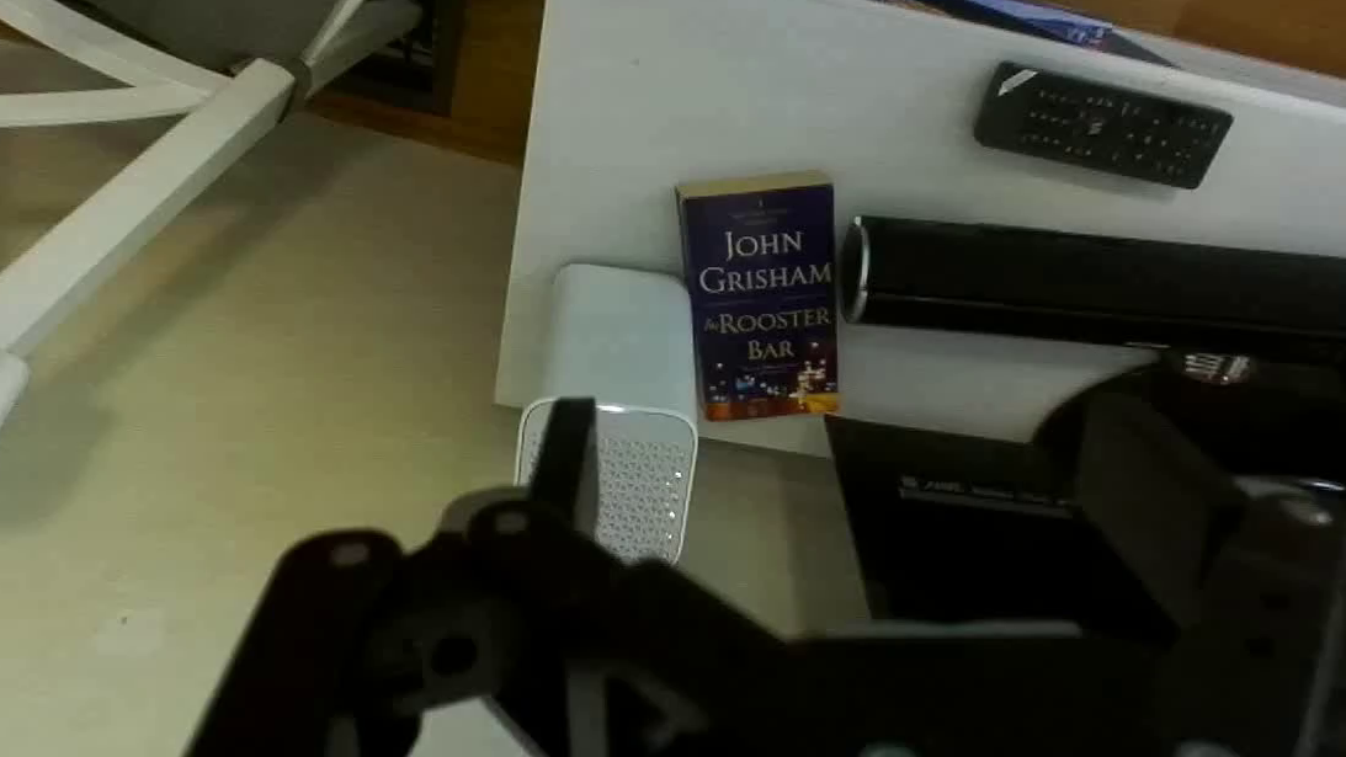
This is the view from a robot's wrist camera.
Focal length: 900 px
[INFO] dist the John Grisham book at column 761, row 296 to the black remote at column 1102, row 126 (inches): 10.1
[INFO] the black remote at column 1102, row 126 grasp width (inches): 2.2
[INFO] the black soundbar at column 1149, row 283 z distance from camera (inches): 24.3
[INFO] the black remote at column 1102, row 126 length (inches): 6.6
[INFO] dist the black soundbar at column 1149, row 283 to the white TV stand at column 643, row 56 (inches): 14.9
